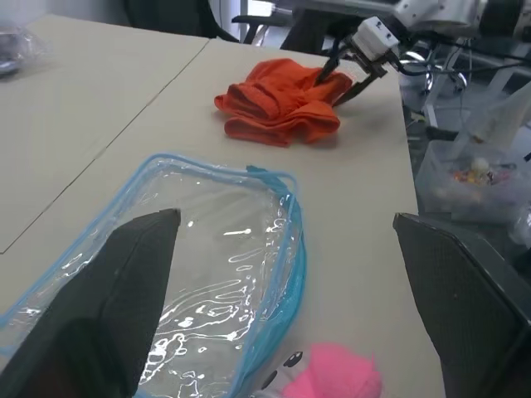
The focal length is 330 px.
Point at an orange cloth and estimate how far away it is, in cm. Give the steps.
Pixel: (277, 107)
Edges: (227, 92), (334, 112)
Size in the image = √((334 - 227)² + (112 - 92)²) = 109 px
Physical size ≈ 15.6 cm
Depth = focal length × physical size / size in the image = 330 × 15.6 / 109 = 47.2 cm
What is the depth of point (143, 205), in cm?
35.1
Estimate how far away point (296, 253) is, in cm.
30.6
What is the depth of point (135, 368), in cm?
7.0
